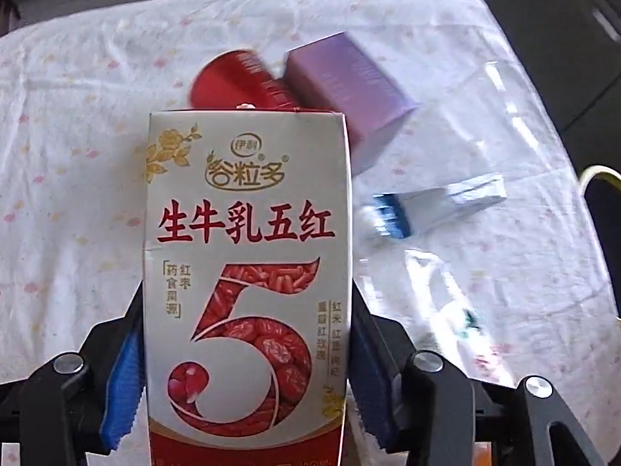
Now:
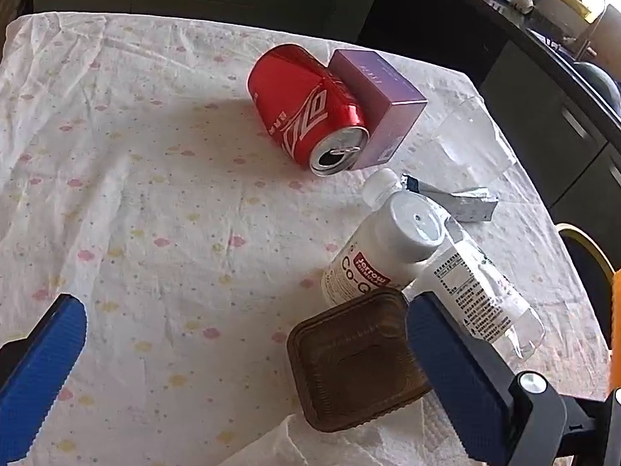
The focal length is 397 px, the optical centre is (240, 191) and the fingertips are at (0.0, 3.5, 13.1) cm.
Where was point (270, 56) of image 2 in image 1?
[211, 72]
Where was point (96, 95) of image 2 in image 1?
[32, 161]
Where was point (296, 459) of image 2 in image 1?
out of view
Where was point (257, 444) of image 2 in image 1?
out of view
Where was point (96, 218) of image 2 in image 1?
[57, 328]
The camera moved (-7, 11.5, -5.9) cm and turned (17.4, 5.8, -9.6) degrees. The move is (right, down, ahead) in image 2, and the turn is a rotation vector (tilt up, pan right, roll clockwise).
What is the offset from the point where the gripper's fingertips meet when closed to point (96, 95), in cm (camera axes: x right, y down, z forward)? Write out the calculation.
Same point in image 1: (32, 161)
Lens distortion: noticeable, but triangulation still works here
Without the rotation = (32, 161) rotated by (-17.4, -5.8, 9.6) degrees = (-27, 244)
Parallax in y = 244 - 95 = 149 px
Pixels from centre = 244 - 191 = 53 px
Depth = (focal length × move down - pixels from centre × move ahead) / parallax = (397 × 11.5 - 53 × (-5.9)) / 149 = (4565.5 - (-312.7)) / 149 = 4878.2 / 149 = 32.7 cm
Right of the camera ≈ -12.7 cm
Down from the camera ≈ -8.5 cm
Offset = (right, down, depth) - fingertips = (-12.7, -8.5, 32.7) - (0.0, 3.5, 13.1) = (-12.7, -12.0, 19.6) cm
Between the fingers? no
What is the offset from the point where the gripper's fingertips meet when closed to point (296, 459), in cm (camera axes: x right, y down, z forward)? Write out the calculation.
Same point in image 1: out of view, so can't triangulate
Depth by eye ≈ 15.1 cm
Right of the camera ≈ 2.5 cm
Down from the camera ≈ 12.3 cm
Offset = (right, down, depth) - fingertips = (2.5, 12.3, 15.1) - (0.0, 3.5, 13.1) = (2.5, 8.8, 2.0) cm
Between the fingers? no
